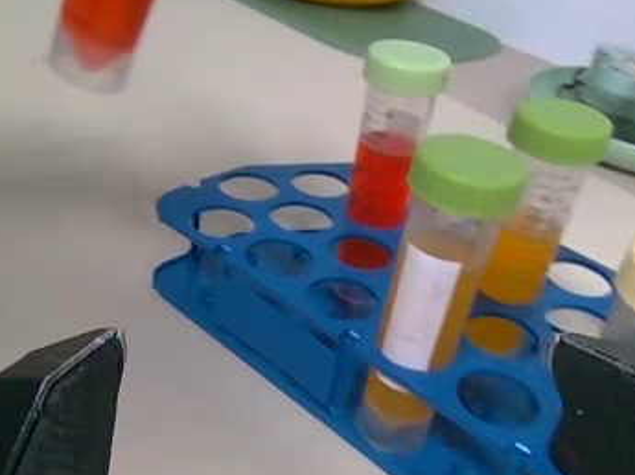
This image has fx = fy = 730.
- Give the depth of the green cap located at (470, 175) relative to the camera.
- about 0.216 m
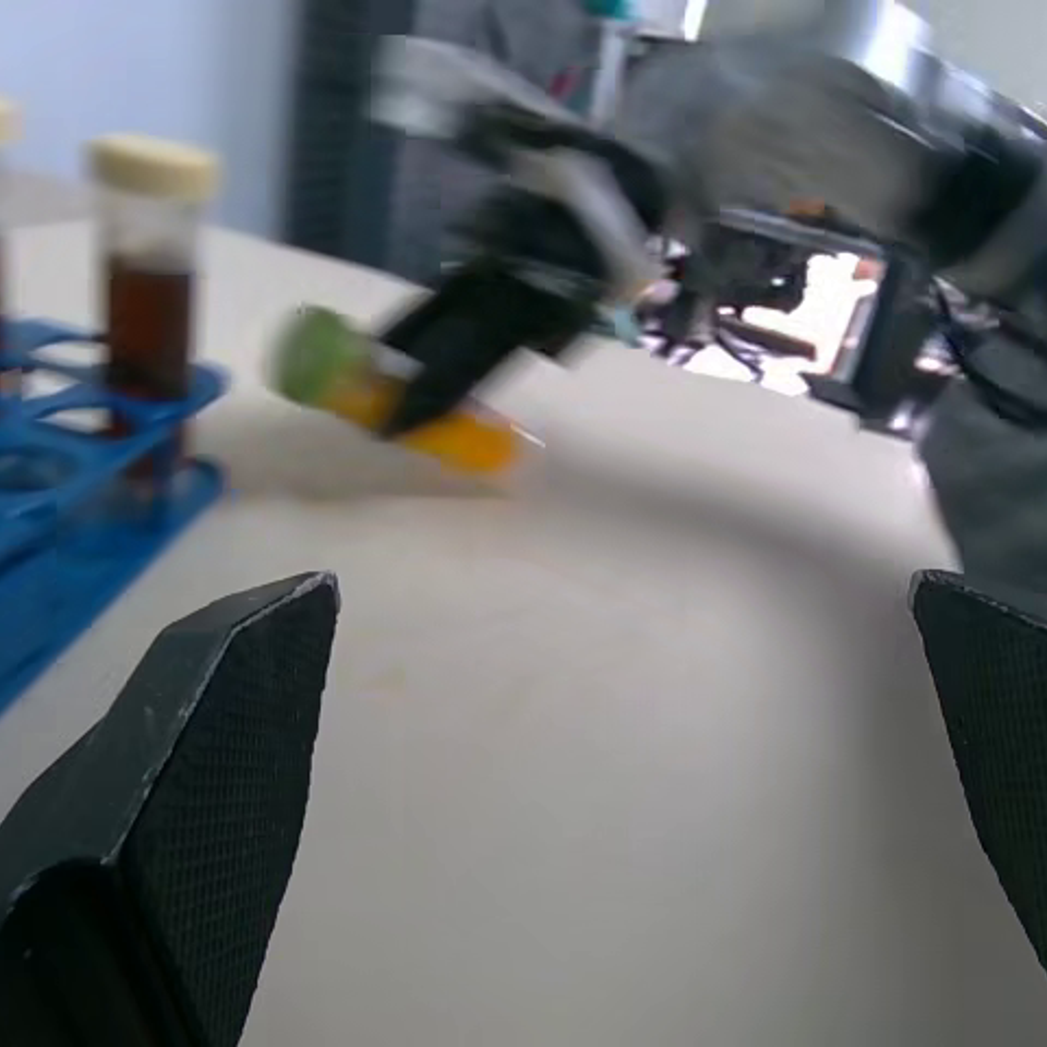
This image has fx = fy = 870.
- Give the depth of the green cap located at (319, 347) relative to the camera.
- about 0.320 m
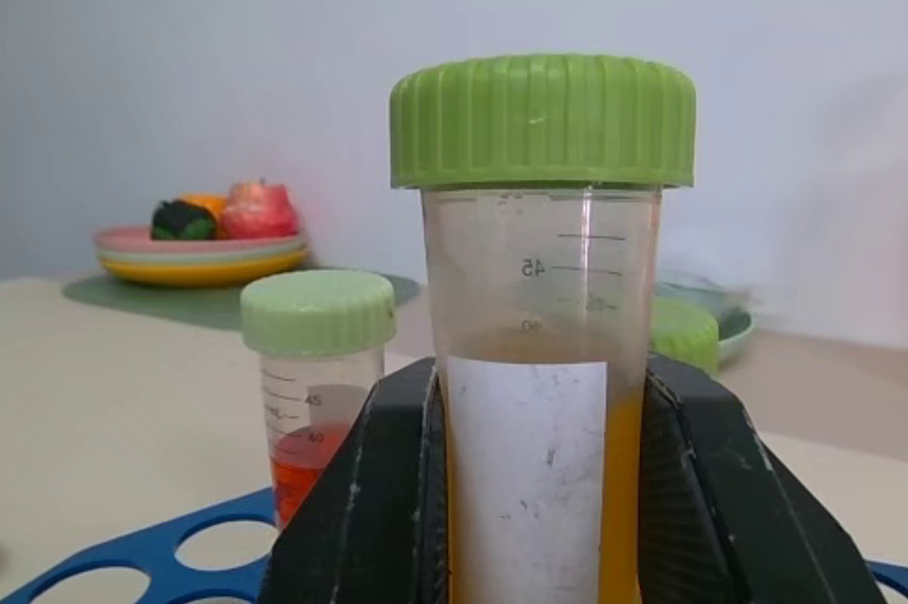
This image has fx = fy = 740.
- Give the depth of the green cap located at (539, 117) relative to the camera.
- about 0.071 m
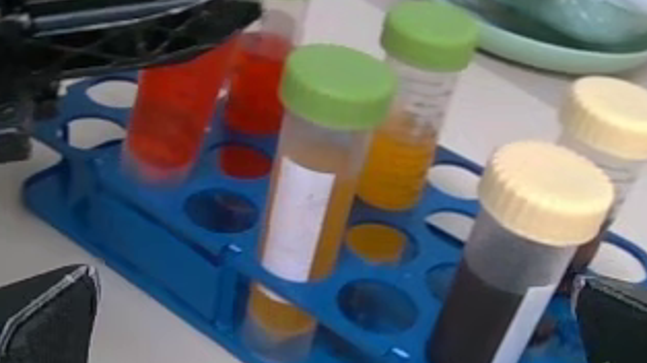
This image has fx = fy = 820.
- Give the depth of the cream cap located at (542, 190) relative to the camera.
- about 0.222 m
